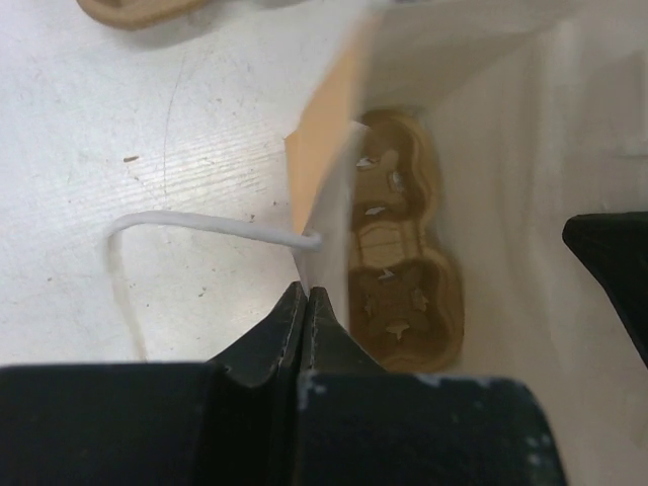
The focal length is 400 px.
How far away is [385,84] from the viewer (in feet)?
0.883

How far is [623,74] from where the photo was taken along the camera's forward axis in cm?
15.8

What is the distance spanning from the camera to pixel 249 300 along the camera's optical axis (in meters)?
0.372

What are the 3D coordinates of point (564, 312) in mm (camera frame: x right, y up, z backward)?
(129, -34, -209)

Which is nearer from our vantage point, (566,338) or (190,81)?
(566,338)

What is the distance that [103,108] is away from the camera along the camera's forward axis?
1.076ft

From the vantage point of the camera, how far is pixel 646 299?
132mm

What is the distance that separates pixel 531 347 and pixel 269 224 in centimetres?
23.2

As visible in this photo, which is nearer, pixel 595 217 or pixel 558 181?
pixel 595 217

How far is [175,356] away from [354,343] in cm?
32.0

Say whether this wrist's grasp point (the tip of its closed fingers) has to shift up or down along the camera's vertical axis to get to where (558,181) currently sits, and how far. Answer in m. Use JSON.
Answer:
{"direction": "up", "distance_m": 0.050}

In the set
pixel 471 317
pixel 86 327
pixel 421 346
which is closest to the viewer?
pixel 471 317

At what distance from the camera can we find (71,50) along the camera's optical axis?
1.043ft

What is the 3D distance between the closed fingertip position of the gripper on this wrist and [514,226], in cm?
15.1

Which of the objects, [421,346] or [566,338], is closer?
[566,338]

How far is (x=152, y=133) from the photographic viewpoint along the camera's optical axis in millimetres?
338

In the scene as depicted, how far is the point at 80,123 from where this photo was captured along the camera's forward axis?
32.6 cm

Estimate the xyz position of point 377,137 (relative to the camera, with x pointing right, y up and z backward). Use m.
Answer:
(0.045, 0.089, -0.322)

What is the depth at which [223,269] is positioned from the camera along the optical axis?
1.193ft

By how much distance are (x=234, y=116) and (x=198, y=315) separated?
0.594ft

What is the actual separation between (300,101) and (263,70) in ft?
0.135

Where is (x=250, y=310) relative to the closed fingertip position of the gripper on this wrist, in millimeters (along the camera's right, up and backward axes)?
(-62, -42, -224)

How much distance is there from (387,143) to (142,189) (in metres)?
0.212

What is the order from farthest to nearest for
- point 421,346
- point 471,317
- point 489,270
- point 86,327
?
point 86,327
point 421,346
point 471,317
point 489,270

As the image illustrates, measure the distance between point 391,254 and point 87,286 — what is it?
0.859ft

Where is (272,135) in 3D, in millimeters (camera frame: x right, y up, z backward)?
(-44, 101, -357)

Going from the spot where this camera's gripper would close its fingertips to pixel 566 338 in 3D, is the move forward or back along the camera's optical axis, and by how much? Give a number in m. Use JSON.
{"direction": "forward", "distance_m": 0.062}
